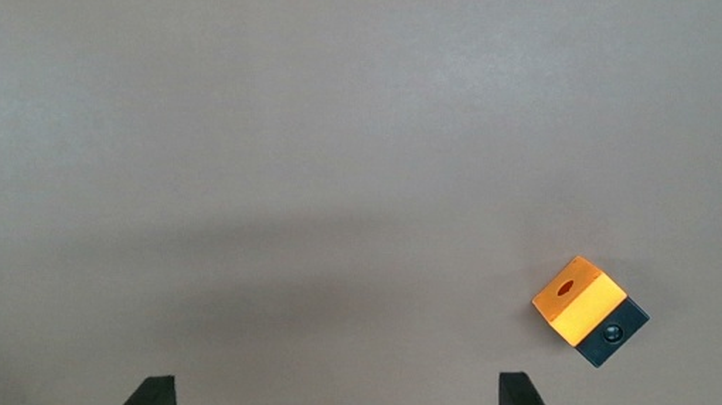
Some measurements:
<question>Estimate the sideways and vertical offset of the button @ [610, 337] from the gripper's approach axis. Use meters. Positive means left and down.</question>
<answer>[-0.239, 0.129]</answer>
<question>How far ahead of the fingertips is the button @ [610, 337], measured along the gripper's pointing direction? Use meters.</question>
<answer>0.341</answer>
